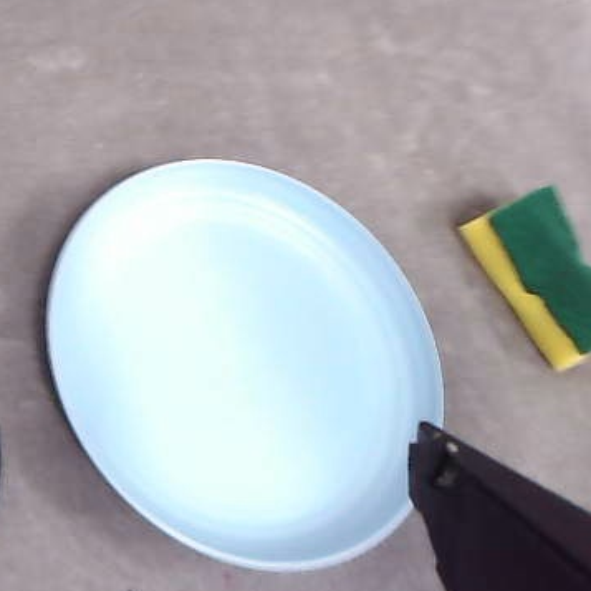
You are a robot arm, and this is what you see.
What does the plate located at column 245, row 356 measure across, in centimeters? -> 19.7 cm.
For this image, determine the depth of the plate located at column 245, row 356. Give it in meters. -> 0.367 m.
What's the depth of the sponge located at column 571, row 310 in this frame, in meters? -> 0.435 m.
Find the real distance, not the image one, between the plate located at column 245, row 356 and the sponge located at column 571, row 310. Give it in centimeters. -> 20.4 cm.
